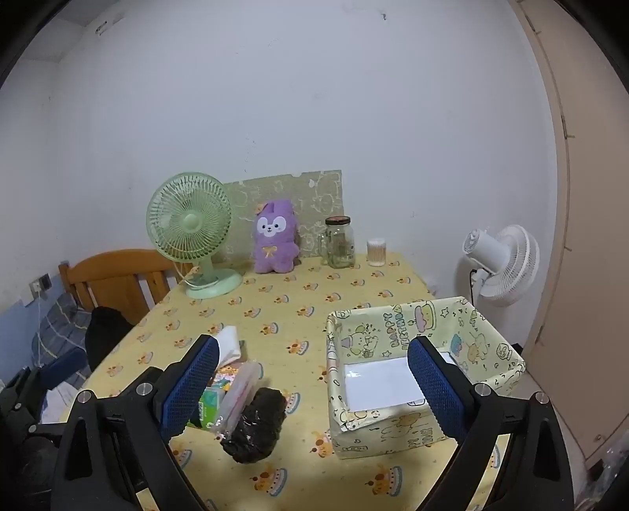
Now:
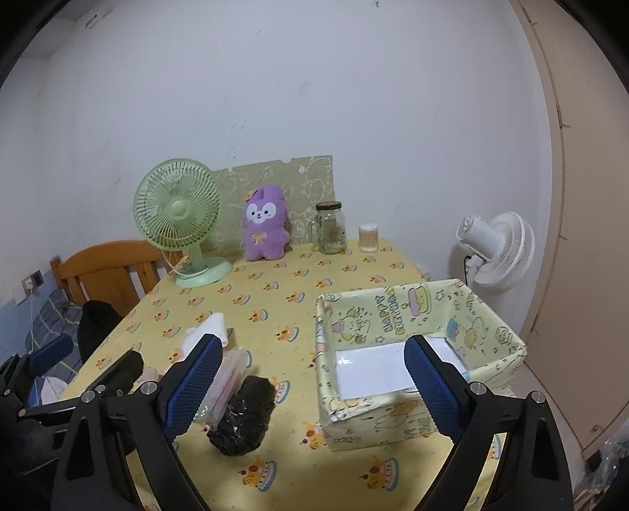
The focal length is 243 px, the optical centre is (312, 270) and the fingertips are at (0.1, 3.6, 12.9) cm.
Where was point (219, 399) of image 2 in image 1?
[234, 409]
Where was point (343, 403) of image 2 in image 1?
[353, 415]
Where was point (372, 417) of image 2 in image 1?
[379, 428]
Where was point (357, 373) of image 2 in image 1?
[365, 386]
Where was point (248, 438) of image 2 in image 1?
[260, 446]
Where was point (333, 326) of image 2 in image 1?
[343, 341]
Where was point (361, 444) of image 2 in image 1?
[367, 452]
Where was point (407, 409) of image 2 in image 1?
[411, 420]
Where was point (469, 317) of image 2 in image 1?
[472, 333]
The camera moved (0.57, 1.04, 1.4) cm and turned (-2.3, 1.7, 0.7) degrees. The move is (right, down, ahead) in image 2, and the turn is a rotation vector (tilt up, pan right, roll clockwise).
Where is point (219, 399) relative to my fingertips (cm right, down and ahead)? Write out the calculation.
Same point in image 1: (234, 409)
Lens distortion: too large to triangulate
Depth by eye ≈ 20.7 cm
Right of the camera ≈ -9.3 cm
Down from the camera ≈ 12.9 cm
From the fingertips = (right, down, depth) - fingertips = (-9.3, 12.9, 20.7) - (0.1, 3.6, 12.9) = (-9.4, 9.3, 7.8) cm
Is that point where the fingertips would close? no
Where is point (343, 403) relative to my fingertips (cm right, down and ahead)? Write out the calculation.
Same point in image 1: (353, 415)
Lens distortion: too large to triangulate
Depth by eye ≈ 14.8 cm
Right of the camera ≈ 2.1 cm
Down from the camera ≈ 9.1 cm
From the fingertips = (right, down, depth) - fingertips = (2.1, 9.1, 14.8) - (0.1, 3.6, 12.9) = (2.0, 5.5, 1.9) cm
Is that point where the fingertips would close? no
